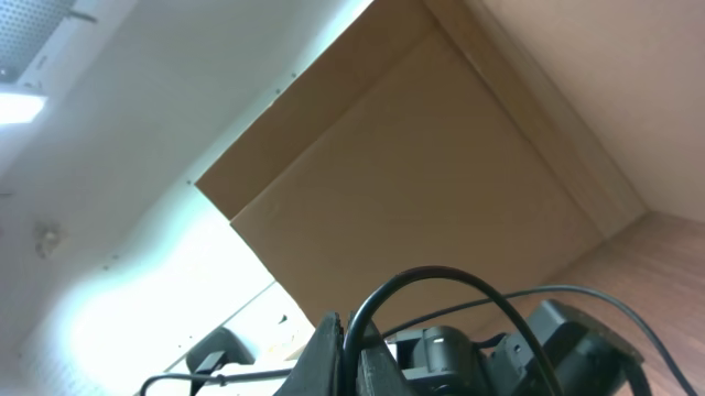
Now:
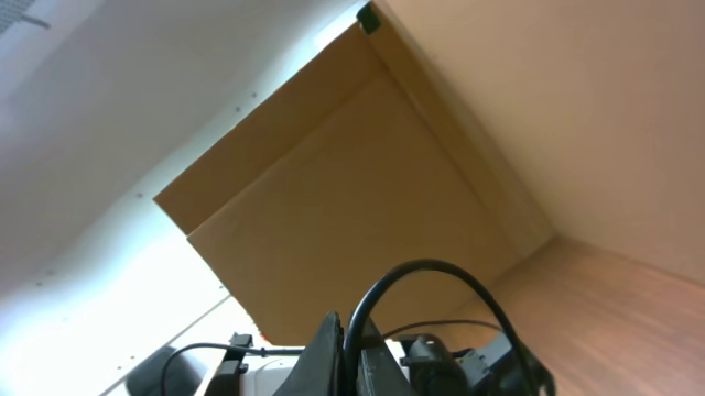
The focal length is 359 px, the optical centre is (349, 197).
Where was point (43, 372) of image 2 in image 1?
[115, 347]
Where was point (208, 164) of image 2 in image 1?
[247, 145]
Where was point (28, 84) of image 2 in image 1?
[82, 79]
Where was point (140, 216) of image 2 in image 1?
[189, 201]
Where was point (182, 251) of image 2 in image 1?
[227, 234]
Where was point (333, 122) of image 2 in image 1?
[378, 92]
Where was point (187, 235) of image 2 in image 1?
[230, 221]
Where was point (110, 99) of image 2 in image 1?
[155, 88]
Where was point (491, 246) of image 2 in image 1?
[565, 226]
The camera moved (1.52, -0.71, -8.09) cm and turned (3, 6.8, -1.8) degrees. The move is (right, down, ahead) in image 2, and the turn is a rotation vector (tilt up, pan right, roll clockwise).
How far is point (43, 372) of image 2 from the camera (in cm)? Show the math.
In image 1: (115, 347)
Lens distortion: small
Corrected for the turn = (115, 347) rotated by (-3, -6.8, 1.8) degrees = (36, 376)
Shift in x = 36 - 43 = -7 px, too small to triangulate
Estimated depth ≈ 247.1 cm
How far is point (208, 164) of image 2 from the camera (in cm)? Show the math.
In image 1: (247, 145)
Lens distortion: small
Corrected for the turn = (247, 145) rotated by (-3, -6.8, 1.8) degrees = (201, 158)
Shift in x = 201 - 208 = -7 px, too small to triangulate
Estimated depth ≈ 94.4 cm
